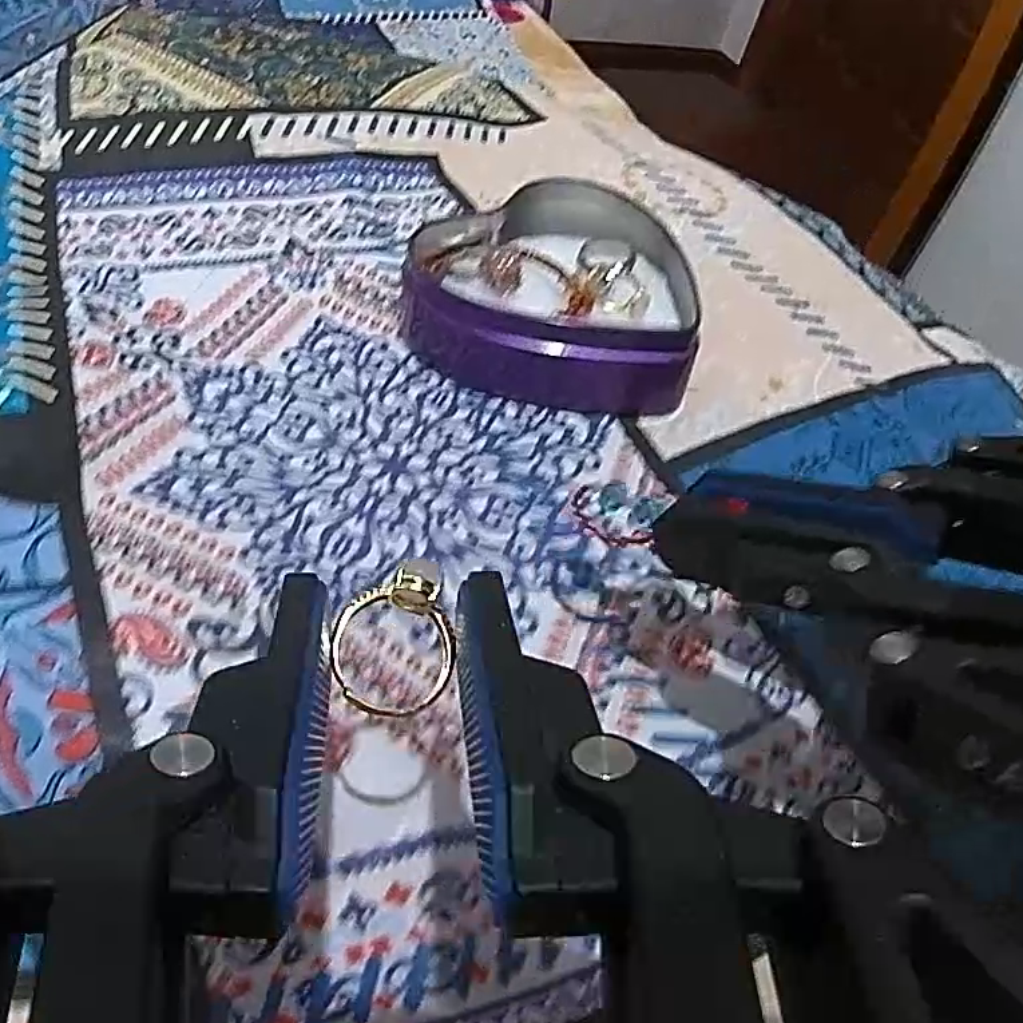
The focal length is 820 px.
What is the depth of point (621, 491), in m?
0.237
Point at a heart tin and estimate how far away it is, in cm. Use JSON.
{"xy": [551, 320], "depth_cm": 24.3}
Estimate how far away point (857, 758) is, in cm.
17.0
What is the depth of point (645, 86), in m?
2.003
